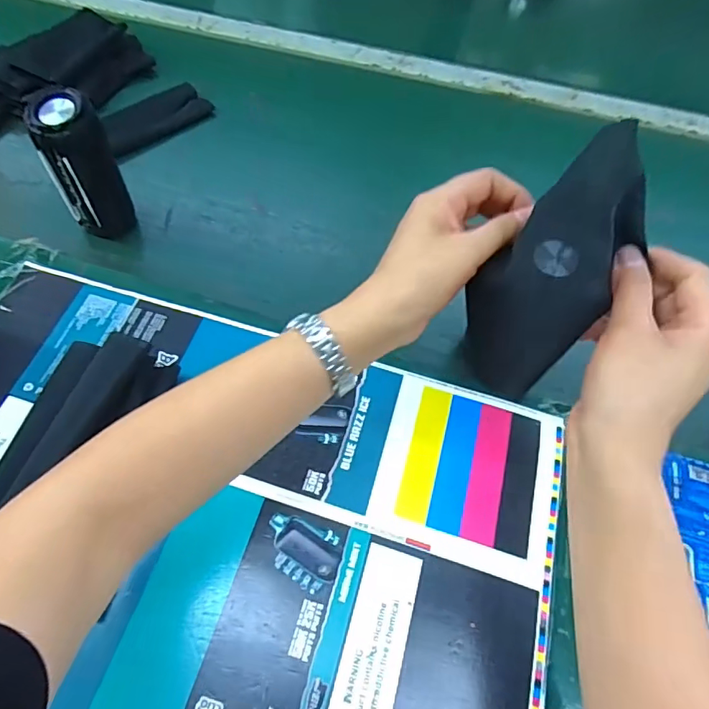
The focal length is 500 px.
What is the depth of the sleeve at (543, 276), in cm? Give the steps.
Edge pixels: (644, 172), (471, 372)
Real size ≈ 16.4 cm
Apparent size = √((644 - 471)² + (372 - 172)²) = 264 px
Depth = focal length × real size / apparent size = 500 × 16.4 / 264 = 31.1 cm
